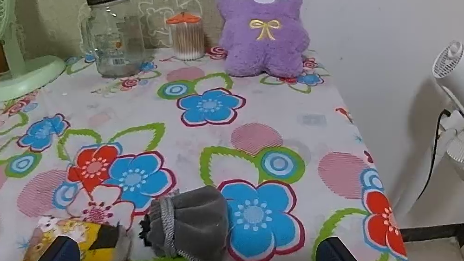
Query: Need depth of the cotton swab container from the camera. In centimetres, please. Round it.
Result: about 44 cm
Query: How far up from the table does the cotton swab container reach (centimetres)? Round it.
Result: about 8 cm
